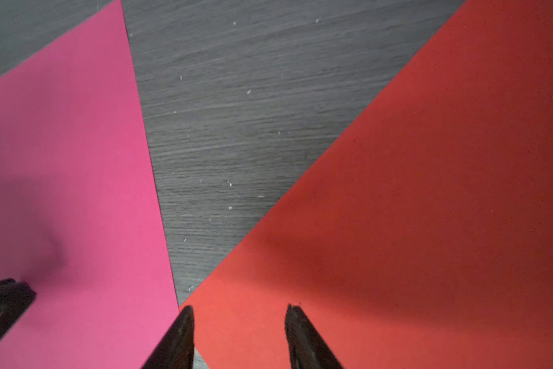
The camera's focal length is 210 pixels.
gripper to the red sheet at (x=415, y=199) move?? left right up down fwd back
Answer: Relative to the jaws and in their own frame, the red sheet at (x=415, y=199) is 87 mm right, 35 mm up and 37 mm forward.
